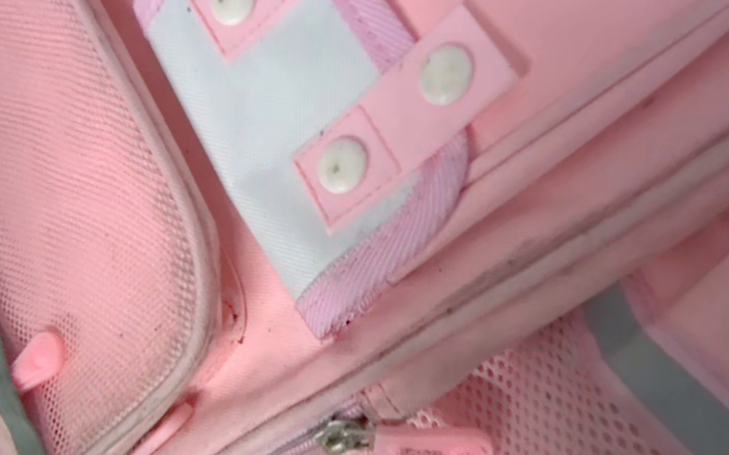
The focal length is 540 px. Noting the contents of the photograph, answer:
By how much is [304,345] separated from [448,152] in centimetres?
6.1

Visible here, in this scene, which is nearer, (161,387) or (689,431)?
(689,431)

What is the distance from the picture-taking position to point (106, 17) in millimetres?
171

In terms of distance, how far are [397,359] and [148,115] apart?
0.318 feet

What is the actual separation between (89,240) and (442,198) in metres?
0.113

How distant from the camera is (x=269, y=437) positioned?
0.139m

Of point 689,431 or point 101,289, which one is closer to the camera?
point 689,431

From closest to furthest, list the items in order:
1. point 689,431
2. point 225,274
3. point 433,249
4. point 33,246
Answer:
point 689,431, point 433,249, point 225,274, point 33,246

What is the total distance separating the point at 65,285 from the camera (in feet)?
0.562

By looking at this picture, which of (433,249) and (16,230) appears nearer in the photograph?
(433,249)

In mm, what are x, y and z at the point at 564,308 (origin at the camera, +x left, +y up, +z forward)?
(-46, -18, 123)

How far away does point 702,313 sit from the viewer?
0.106m

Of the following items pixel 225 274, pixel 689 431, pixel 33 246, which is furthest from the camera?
pixel 33 246

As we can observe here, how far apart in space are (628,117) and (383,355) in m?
0.075

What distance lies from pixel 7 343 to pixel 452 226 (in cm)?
15.7

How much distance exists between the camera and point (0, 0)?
0.615 ft

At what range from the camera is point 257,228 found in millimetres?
144

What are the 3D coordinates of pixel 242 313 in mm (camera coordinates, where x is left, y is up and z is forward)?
(35, -24, 152)

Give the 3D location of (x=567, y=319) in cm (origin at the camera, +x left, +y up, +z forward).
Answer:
(-4.7, -2.1, 12.5)

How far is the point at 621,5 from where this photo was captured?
0.115 m

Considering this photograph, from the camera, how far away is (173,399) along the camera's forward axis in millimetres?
152

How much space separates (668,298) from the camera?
11.7 centimetres

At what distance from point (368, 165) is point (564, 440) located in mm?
75
